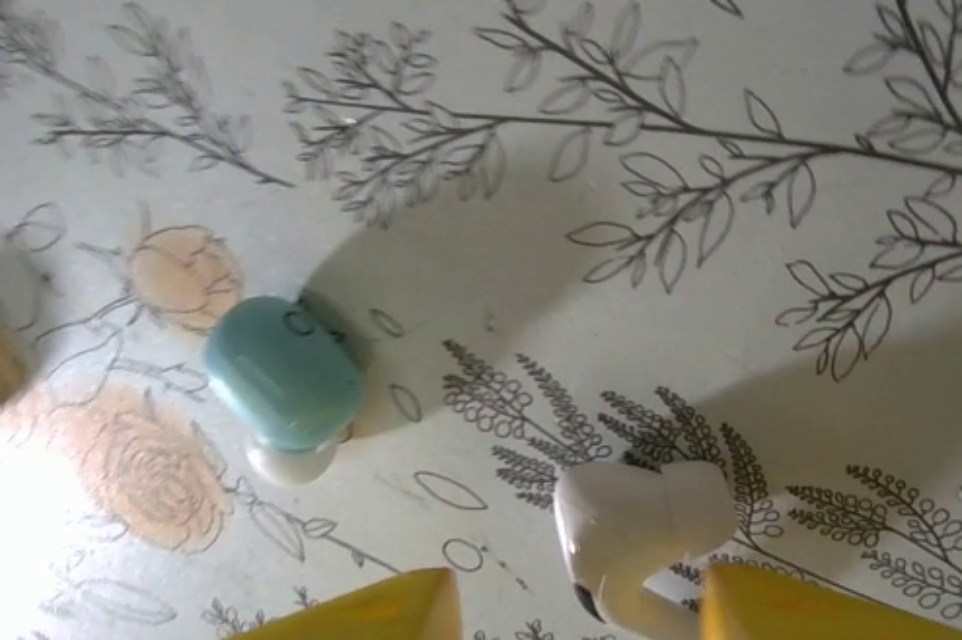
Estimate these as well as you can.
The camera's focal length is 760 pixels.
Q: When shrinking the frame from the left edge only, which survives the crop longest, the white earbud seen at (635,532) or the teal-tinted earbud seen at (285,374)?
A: the white earbud
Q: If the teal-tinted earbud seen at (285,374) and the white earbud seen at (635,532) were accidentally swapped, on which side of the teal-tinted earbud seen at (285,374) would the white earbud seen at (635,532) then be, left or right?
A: left
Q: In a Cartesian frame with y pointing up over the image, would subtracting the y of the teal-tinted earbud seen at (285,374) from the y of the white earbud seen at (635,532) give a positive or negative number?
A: negative
